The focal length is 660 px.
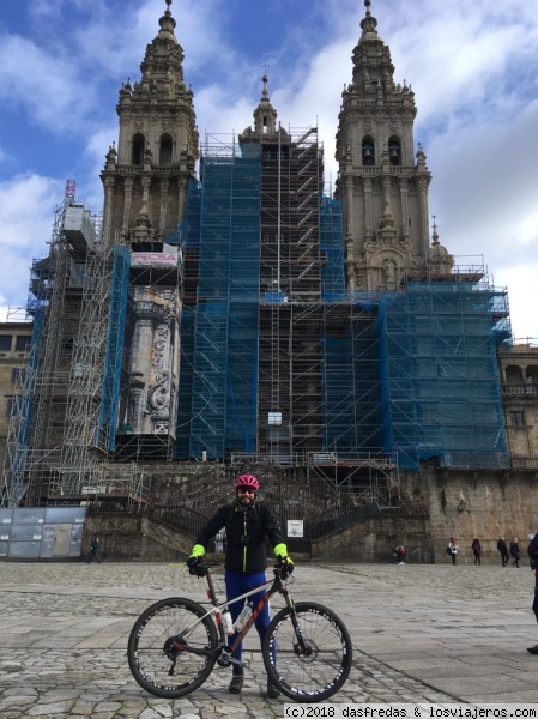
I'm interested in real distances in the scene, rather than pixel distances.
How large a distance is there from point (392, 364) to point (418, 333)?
2.84 metres

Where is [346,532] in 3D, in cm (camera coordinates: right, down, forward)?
(352, 783, 3005)

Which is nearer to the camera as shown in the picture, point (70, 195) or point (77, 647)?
point (77, 647)

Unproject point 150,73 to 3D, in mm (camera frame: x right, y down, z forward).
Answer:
(-10723, -25832, 60094)

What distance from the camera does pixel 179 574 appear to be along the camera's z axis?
20.5 m

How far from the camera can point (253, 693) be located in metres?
5.45

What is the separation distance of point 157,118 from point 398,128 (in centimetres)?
2062

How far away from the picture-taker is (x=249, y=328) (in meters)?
45.7

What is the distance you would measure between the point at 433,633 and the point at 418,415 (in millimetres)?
32890

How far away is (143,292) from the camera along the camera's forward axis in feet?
147

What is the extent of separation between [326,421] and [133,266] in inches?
653

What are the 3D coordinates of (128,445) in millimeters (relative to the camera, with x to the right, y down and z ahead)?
(-8705, 5320, 41281)

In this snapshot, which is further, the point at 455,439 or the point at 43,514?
the point at 455,439

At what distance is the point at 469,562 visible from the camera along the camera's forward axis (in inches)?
1422

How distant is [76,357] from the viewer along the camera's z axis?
41.0 m

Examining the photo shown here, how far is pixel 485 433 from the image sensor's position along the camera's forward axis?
4084cm

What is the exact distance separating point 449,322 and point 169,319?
1846cm

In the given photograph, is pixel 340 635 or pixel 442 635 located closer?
pixel 340 635

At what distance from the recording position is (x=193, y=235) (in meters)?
50.9

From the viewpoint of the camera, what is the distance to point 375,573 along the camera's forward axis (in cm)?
2262

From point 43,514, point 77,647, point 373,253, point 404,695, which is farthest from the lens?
point 373,253

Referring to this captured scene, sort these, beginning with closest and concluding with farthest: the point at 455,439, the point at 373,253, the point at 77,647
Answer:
the point at 77,647
the point at 455,439
the point at 373,253

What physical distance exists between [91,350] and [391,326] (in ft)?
61.9
